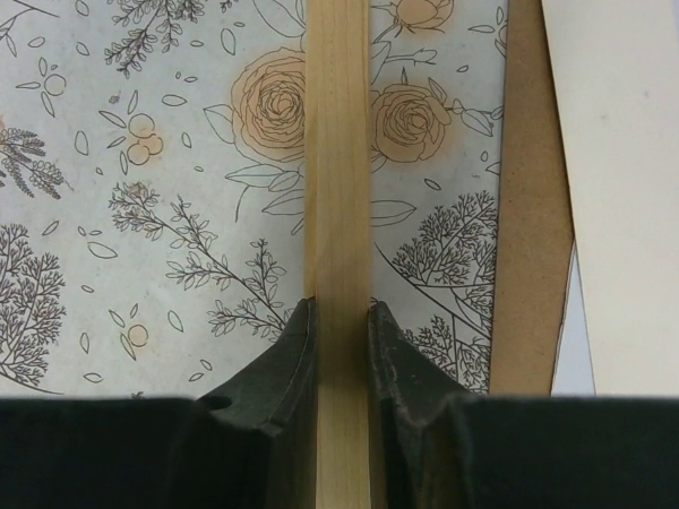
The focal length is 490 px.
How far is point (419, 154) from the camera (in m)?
0.159
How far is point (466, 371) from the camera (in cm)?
15.4
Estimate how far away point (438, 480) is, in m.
0.042
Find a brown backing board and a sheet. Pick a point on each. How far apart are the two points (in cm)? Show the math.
Brown backing board: at (534, 190), depth ≈ 15.2 cm
Sheet: at (84, 175), depth ≈ 17.0 cm
Offset in the image plane ≈ 15.1 cm
Depth offset = 17.0 - 15.2 = 1.8 cm
Total distance = √(offset in the image plane² + depth offset²) = √(15.1² + 1.8²) = 15.2 cm
